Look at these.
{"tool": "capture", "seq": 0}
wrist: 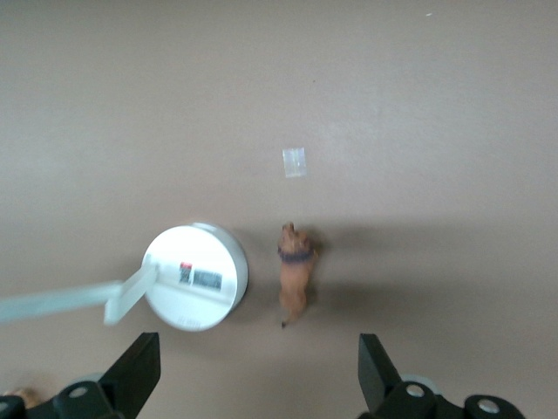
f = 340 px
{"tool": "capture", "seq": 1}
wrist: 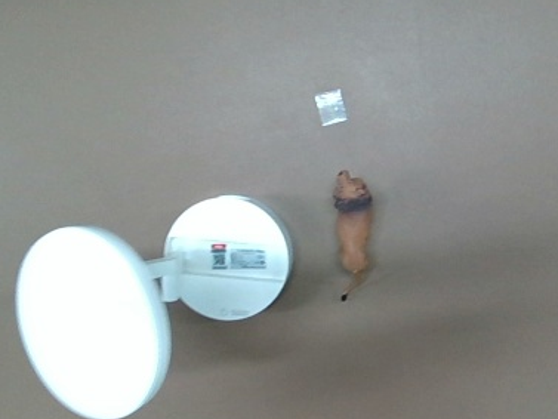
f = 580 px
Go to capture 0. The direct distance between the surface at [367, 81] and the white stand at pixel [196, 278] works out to 10.8 inches.
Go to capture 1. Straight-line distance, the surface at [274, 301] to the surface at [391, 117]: 8.3 inches.
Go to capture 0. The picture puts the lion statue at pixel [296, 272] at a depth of 12.5 inches.
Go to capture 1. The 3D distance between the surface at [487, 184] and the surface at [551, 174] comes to 2.4 inches.
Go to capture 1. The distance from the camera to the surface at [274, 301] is 22.5 inches.
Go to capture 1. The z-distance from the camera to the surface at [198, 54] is 22.1 inches.
